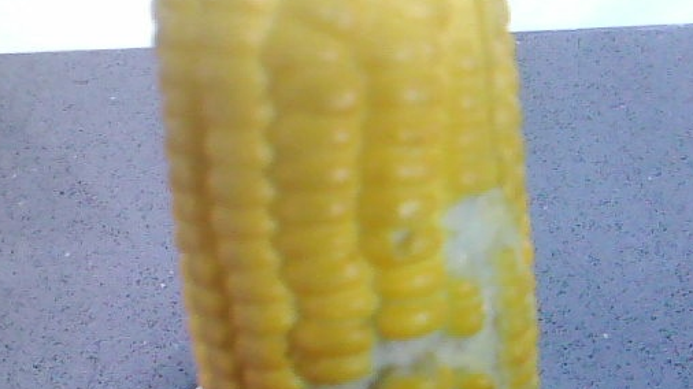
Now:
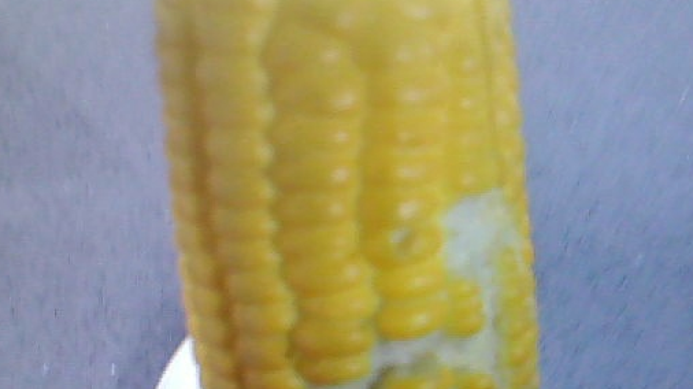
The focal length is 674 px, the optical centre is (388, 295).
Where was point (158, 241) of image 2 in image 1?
[154, 310]
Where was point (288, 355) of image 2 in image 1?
moved
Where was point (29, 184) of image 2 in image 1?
[30, 251]
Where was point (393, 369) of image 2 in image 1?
moved
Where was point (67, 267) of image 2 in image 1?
[64, 334]
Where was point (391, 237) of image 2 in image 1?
moved
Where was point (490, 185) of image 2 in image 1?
moved
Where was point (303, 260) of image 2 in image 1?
moved
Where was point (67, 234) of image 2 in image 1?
[66, 301]
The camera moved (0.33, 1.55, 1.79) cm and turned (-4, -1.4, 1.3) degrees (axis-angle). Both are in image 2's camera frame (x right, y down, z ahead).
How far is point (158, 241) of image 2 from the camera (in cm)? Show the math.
Match in image 1: (154, 310)
Lens distortion: small
With the camera's turn undone = (154, 310) rotated by (4, 1.4, -1.3) degrees = (172, 268)
Shift in y = 268 - 241 = 27 px
Pixels from centre = 268 - 295 = -27 px
Depth = (focal length * move down - pixels from centre * move ahead) / shift = (674 * 1.55 - (-27) * 1.79) / 27 = (1044.7 - (-48.33)) / 27 = 1093.03 / 27 = 40.5 cm
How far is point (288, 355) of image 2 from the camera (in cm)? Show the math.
Match in image 1: it moved, so can't triangulate
Estimated depth ≈ 8.2 cm
